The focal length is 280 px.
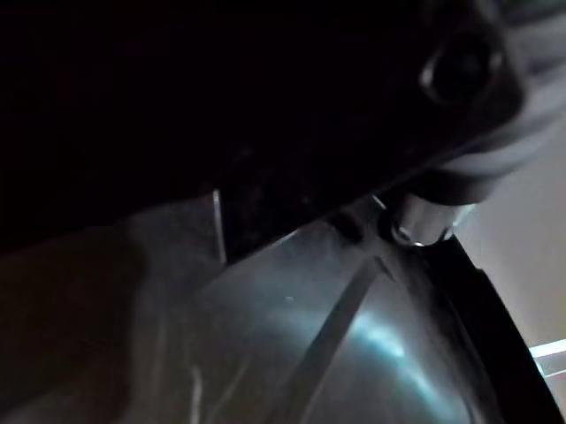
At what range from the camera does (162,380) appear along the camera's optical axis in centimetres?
6.7

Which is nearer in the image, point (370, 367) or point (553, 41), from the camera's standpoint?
point (553, 41)

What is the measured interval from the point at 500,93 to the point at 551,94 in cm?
1.5

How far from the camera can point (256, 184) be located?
8.4 centimetres

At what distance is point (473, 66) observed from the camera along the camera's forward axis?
0.062 meters

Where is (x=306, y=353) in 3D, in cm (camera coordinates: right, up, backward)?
(0.5, -3.4, -7.4)

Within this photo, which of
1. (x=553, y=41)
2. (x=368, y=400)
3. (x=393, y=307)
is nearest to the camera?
(x=553, y=41)

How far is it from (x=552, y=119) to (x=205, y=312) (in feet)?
0.287

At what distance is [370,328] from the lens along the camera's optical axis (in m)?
0.098

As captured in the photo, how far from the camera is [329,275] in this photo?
91 millimetres

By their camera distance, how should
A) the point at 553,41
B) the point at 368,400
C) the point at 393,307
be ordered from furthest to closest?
1. the point at 393,307
2. the point at 368,400
3. the point at 553,41

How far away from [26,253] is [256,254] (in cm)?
5.1

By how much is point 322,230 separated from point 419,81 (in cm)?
5.2

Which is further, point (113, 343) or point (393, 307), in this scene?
point (393, 307)

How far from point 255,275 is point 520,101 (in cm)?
7.7

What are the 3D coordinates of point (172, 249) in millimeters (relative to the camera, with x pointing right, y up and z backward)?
(-32, -6, -75)

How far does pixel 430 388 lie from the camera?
4.26 inches

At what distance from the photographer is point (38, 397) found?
0.054m

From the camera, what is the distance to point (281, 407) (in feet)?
0.199

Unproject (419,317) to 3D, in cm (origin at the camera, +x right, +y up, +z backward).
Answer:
(6.0, -4.2, -12.8)

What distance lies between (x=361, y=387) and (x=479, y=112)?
80mm

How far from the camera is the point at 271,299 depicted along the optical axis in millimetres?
77
